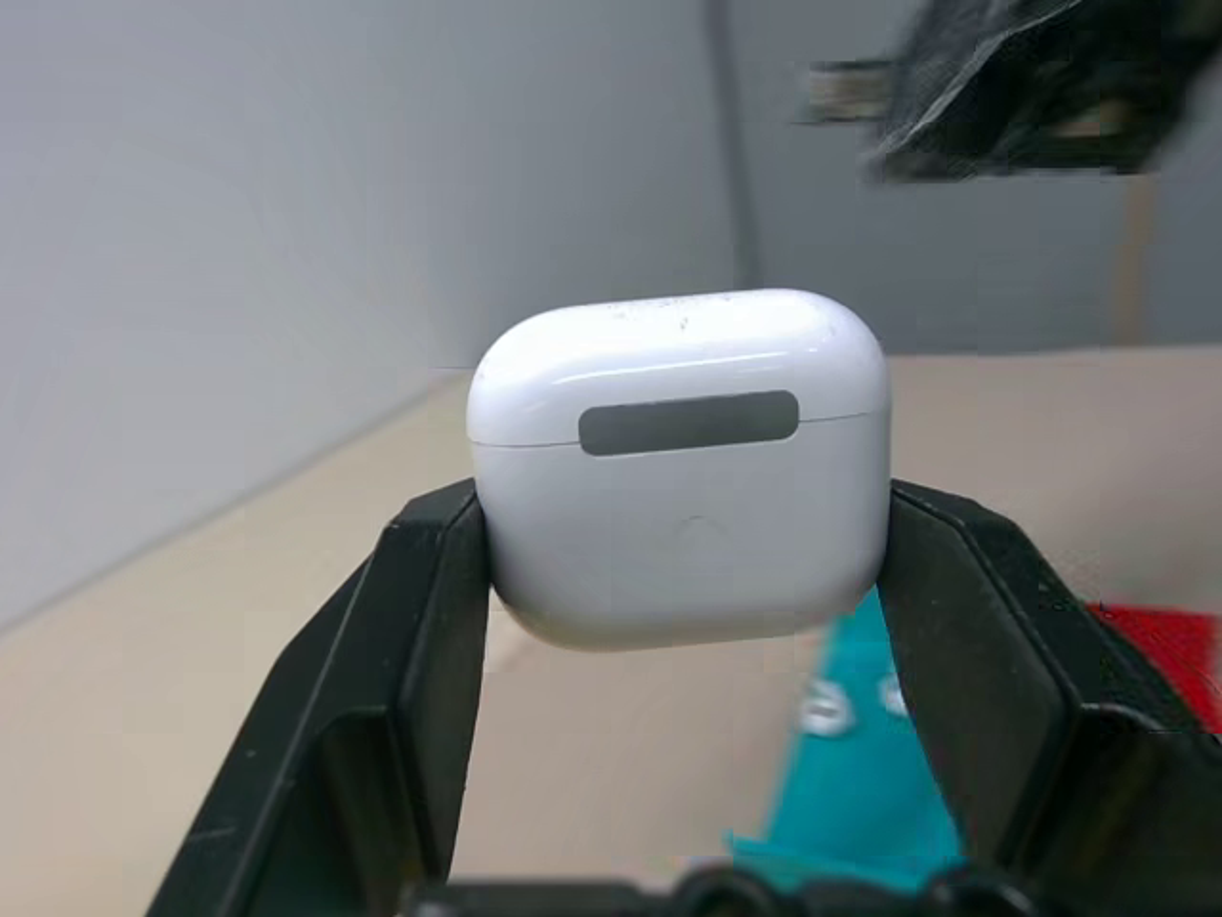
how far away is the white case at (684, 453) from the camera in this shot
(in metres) Approx. 0.084 m.
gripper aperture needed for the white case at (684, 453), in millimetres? Approx. 47 mm.
